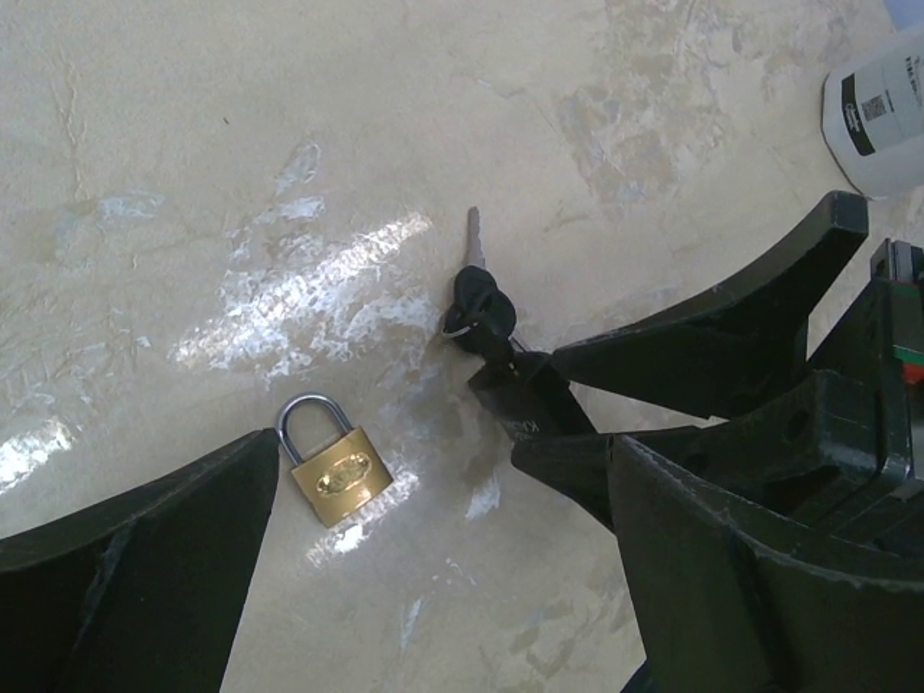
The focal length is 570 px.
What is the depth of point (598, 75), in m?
0.349
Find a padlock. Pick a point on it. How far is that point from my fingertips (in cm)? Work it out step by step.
Where the fingertips would meet: at (440, 444), depth ≈ 14.8 cm
Padlock: at (338, 480), depth ≈ 24.9 cm
Forward = object depth - fingertip depth = 24.9 - 14.8 = 10.1 cm
Right of the fingertips ≈ -5.1 cm
Down from the fingertips ≈ 3.3 cm
Straight-line distance = √(forward² + right² + down²) = √(10.1² + (-5.1)² + 3.3²) = 11.8 cm
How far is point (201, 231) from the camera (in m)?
0.247
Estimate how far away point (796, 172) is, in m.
0.420
